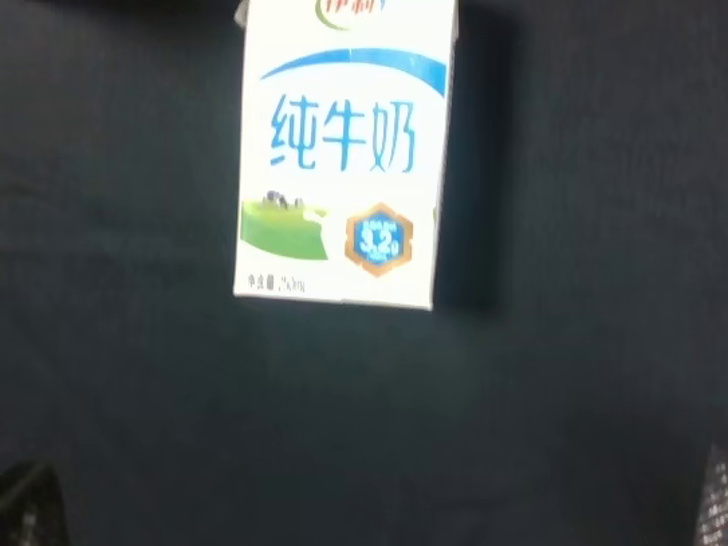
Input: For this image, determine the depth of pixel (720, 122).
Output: That's 28.6cm.
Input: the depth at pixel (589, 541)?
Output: 29.6cm from the camera.
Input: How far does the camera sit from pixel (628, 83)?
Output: That's 28.7cm.
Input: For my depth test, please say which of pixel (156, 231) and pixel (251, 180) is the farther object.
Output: I'd go with pixel (156, 231).
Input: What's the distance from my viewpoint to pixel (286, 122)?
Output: It's about 25.5cm away.
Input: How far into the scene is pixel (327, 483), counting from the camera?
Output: I'd estimate 30.1cm.
